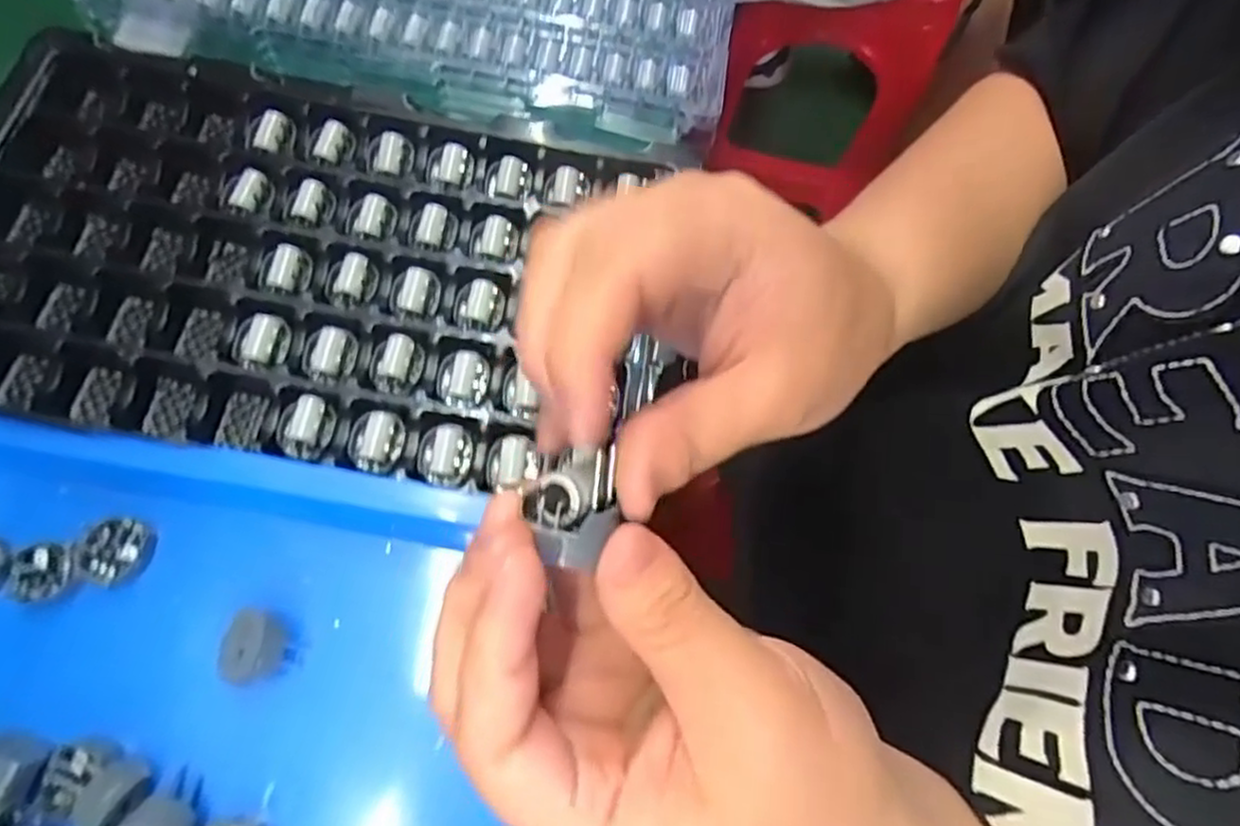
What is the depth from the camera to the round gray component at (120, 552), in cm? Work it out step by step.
Edges: (75, 548), (155, 548)
Actual span across the line of sight: about 3.6 cm
Span in the image = 155 - 75 = 80 px
Focal length: about 730 px
Distance from the camera = focal length * actual span / span in the image = 730 * 3.6 / 80 = 32.9 cm
